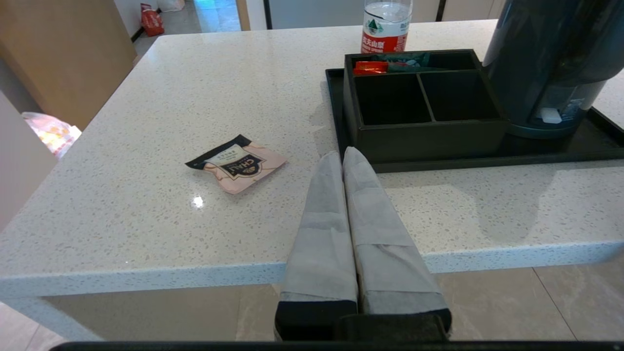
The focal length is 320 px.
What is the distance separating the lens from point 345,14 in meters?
1.75

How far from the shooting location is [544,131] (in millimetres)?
391

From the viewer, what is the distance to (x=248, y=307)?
1150mm

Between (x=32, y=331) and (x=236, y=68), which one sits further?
(x=32, y=331)

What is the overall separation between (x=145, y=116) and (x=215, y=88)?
0.12 meters

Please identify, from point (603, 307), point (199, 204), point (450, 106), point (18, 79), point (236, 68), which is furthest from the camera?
point (18, 79)

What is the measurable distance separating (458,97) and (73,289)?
47.8 centimetres

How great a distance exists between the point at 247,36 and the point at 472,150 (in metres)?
0.54

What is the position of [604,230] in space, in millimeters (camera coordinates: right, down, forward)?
(292, 51, 312)

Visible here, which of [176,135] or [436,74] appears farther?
[176,135]

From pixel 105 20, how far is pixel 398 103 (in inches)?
103.68

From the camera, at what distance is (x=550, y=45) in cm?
33.2

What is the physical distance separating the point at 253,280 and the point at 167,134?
25.3 centimetres

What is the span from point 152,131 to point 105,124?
0.263ft

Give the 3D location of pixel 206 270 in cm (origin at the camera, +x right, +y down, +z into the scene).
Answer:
(-9.8, 8.7, 30.2)

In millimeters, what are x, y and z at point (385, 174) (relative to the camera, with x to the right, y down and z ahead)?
(89, -5, 374)

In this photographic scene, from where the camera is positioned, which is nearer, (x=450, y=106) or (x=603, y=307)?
(x=450, y=106)

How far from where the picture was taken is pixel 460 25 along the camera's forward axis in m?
0.71

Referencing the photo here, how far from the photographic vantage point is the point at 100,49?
214.9 cm

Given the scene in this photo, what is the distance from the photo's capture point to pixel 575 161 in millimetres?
379

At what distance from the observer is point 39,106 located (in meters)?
1.69

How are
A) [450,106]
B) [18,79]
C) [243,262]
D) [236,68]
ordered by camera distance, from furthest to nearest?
[18,79], [236,68], [450,106], [243,262]

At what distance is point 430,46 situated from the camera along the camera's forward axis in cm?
63.9
